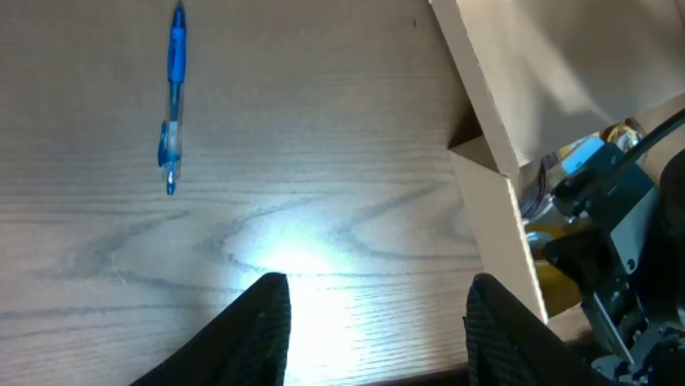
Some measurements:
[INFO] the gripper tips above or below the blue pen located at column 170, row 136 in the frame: Below
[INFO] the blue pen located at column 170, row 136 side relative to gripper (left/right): Left
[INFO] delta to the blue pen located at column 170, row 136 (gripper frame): Left 0.157 m, down 0.078 m, forward 0.239 m
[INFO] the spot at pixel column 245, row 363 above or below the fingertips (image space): Below
